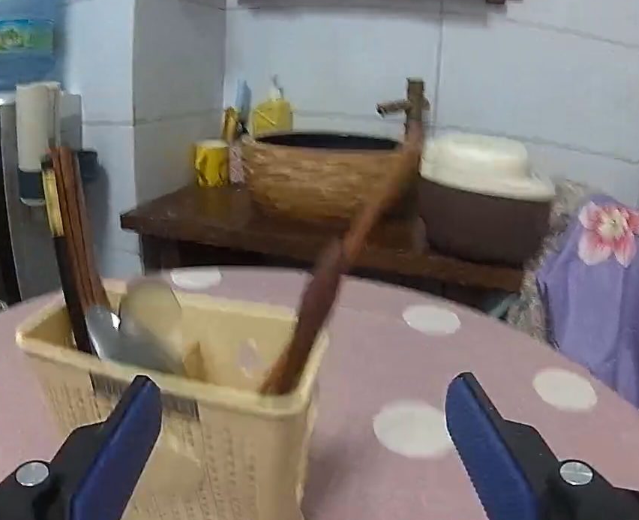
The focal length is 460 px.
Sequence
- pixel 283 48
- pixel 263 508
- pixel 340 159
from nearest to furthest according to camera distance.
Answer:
pixel 263 508 → pixel 340 159 → pixel 283 48

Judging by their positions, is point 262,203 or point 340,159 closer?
point 340,159

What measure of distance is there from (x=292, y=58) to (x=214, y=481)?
3.771ft

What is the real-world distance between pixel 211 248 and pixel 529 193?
64.9 centimetres

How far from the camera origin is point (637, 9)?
0.837 meters

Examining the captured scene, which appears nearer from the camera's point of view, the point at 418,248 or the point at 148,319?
the point at 148,319

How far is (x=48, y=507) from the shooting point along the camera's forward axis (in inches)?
2.54

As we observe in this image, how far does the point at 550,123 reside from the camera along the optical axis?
1022 mm

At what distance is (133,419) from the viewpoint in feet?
0.312

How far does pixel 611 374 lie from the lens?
2.020 feet

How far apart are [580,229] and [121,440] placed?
78.4 centimetres

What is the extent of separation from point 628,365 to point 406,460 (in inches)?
20.23

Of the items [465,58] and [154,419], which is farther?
[465,58]

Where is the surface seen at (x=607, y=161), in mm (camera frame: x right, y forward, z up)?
(746, 1005, 251)

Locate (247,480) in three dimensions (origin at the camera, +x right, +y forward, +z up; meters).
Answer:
(-0.030, 0.182, -0.095)

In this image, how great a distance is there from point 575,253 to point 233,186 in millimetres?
794

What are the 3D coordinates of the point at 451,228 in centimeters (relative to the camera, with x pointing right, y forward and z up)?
(21.1, 71.4, 5.0)

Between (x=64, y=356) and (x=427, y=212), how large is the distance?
65.3 centimetres

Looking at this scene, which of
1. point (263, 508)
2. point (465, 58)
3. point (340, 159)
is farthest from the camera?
point (465, 58)

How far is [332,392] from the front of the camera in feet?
1.339

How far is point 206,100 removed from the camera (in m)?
1.149

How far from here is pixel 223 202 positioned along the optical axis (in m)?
0.996

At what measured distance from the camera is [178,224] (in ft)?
2.848
